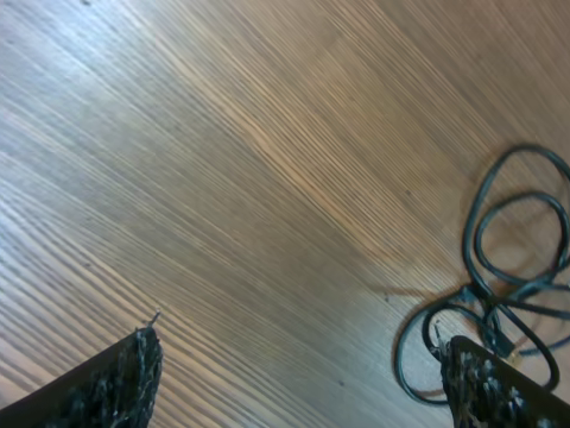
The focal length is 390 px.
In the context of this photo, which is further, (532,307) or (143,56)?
(532,307)

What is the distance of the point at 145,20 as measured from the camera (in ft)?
0.783

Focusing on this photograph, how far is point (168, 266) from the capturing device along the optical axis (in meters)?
0.269

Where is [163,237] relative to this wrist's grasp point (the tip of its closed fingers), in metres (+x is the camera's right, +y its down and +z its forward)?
(-0.086, -0.018, 0.170)

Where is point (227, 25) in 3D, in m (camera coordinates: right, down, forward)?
(-0.036, -0.120, 0.248)

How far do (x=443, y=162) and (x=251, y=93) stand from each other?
158mm

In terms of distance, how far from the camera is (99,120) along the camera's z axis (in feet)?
0.800

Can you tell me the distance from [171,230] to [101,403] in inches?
7.84

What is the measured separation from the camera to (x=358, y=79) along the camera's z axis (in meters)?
0.272

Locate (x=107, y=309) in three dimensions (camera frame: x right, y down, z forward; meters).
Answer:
(-0.119, 0.065, 0.266)

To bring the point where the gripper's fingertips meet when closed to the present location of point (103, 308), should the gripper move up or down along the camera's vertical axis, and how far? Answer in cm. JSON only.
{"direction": "down", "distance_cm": 3.0}

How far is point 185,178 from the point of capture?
0.855 ft

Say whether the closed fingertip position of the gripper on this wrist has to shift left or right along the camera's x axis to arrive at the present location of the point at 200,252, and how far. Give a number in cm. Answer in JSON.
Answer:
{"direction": "left", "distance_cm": 6.3}

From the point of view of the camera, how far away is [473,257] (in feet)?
1.051

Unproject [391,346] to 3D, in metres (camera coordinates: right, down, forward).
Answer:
(0.090, 0.112, 0.318)

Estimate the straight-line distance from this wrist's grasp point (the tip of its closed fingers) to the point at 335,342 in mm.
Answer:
226

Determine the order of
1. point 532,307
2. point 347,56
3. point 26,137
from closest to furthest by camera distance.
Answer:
point 26,137
point 347,56
point 532,307

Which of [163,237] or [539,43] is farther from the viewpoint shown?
[539,43]

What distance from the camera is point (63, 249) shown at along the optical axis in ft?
0.832

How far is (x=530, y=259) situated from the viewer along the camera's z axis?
333 millimetres

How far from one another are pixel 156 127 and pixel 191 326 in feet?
0.457

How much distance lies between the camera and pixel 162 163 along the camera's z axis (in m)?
0.256

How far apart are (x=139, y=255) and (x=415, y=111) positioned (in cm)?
22.3

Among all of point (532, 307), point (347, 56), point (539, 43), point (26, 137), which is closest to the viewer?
point (26, 137)

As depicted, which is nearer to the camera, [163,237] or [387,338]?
[163,237]

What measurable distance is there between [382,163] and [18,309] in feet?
0.872

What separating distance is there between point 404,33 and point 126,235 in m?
0.239
